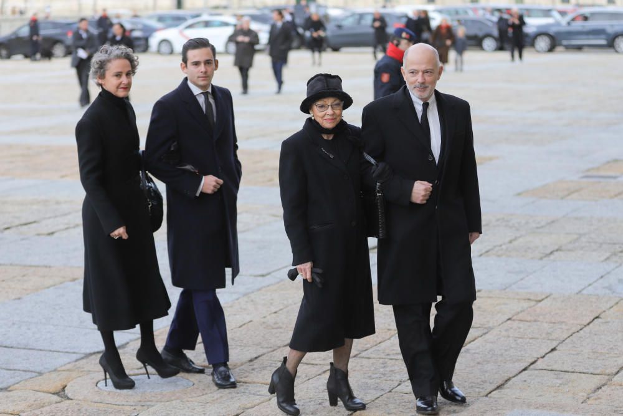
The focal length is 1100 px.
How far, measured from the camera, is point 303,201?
4.80 meters

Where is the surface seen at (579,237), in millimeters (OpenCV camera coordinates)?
(2122, 232, 8734)

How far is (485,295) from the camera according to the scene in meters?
6.96

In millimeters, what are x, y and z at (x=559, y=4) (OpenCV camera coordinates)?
(13934, -11399, 61812)

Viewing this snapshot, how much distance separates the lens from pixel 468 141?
489cm

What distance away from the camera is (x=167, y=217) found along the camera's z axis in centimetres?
546

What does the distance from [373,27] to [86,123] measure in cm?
2717

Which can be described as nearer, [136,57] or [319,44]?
[136,57]

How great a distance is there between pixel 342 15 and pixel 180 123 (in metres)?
35.2

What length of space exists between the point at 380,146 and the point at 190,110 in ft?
3.68

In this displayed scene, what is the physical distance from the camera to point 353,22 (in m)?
37.6

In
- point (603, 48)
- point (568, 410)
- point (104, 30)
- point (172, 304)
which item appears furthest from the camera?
point (603, 48)

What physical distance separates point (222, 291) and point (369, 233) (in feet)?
8.25

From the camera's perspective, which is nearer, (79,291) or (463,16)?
(79,291)

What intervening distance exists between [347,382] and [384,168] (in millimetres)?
981

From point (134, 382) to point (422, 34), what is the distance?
81.4 feet

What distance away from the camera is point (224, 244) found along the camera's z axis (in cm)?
550

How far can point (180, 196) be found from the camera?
5.45m

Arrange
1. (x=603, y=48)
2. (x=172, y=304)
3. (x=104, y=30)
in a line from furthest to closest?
(x=603, y=48)
(x=104, y=30)
(x=172, y=304)

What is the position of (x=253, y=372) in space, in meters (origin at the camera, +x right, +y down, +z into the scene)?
(-0.29, 0.83, 5.59)

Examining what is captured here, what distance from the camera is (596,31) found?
34500 millimetres

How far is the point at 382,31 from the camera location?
31922 mm

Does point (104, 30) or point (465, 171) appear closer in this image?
point (465, 171)
